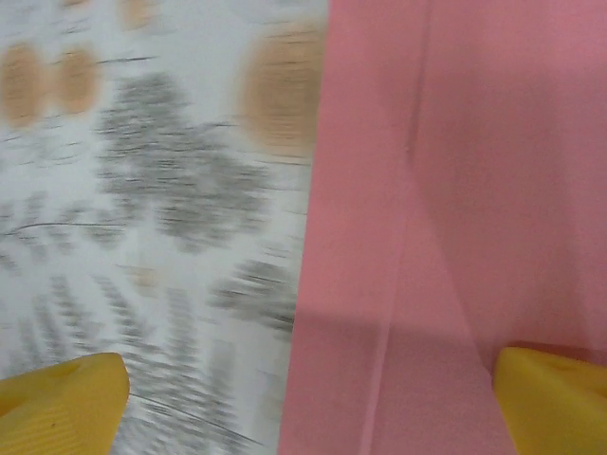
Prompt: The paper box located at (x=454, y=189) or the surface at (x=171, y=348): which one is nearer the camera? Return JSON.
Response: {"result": "paper box located at (x=454, y=189)"}

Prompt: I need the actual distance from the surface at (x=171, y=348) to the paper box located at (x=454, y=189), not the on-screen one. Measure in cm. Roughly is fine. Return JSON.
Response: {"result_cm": 12}

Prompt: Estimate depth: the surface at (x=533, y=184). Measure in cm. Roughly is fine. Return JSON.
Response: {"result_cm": 9}

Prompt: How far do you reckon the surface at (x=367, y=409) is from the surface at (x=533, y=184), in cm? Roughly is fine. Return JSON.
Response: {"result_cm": 8}

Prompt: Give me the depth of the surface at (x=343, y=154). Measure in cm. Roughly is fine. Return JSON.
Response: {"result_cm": 11}

